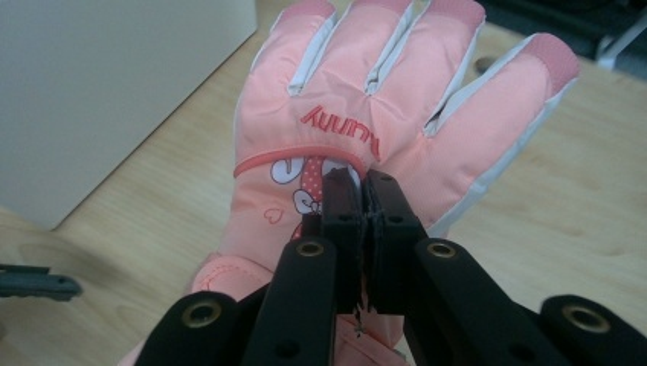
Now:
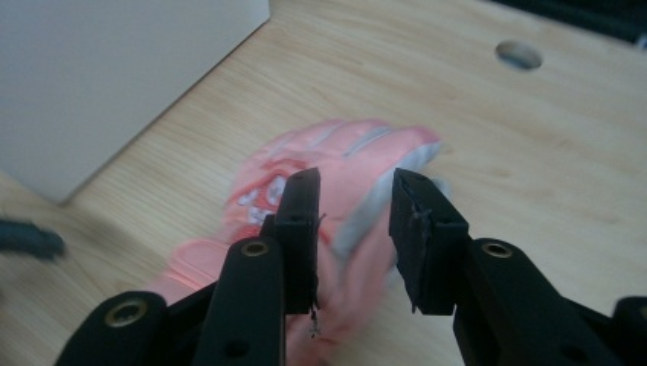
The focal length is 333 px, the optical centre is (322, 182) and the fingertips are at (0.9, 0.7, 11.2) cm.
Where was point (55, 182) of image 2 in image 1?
[50, 204]
